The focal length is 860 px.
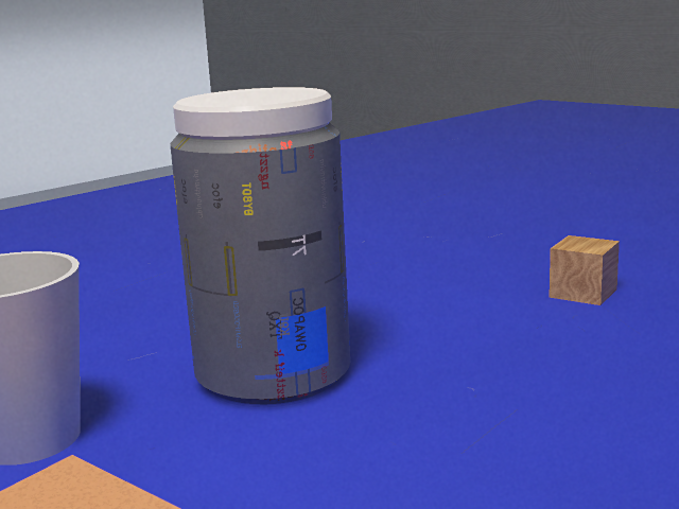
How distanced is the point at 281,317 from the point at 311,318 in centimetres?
1.6

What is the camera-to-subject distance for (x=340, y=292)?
0.434 meters

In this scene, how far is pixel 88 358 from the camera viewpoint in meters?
0.496

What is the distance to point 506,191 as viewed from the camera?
0.842m

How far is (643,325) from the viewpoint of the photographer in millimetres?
509

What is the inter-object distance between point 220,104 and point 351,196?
18.07 inches

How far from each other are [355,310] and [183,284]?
0.458 feet

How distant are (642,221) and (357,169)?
0.354 m

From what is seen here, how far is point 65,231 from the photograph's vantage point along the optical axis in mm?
777

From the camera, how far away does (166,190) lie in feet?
3.034

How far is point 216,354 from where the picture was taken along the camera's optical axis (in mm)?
425

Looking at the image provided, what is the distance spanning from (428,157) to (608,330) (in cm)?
54.7

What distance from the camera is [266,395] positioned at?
0.423 meters

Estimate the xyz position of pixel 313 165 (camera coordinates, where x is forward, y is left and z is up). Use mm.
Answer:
(402, 12, 41)

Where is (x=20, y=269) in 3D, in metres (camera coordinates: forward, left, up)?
(0.414, 0.155, -0.007)

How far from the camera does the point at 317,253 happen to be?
0.414m

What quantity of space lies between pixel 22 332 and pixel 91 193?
23.29 inches

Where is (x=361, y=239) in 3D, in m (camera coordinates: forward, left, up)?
(0.708, -0.018, 0.013)
